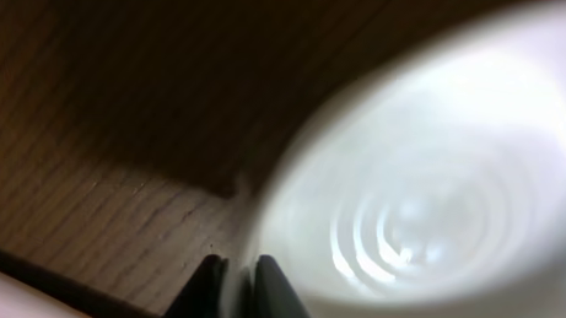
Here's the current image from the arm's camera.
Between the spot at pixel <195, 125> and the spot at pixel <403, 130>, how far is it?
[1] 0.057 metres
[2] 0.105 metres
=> 1
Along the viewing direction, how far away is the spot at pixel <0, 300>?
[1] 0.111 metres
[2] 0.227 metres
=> 1
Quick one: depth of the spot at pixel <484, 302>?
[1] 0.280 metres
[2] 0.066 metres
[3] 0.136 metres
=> 3
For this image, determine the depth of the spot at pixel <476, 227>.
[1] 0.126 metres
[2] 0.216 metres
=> 1
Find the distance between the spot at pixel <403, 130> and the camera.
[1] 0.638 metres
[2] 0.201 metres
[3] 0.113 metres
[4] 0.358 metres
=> 3
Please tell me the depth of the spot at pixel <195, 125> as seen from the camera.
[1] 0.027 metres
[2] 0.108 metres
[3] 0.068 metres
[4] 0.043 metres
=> 2
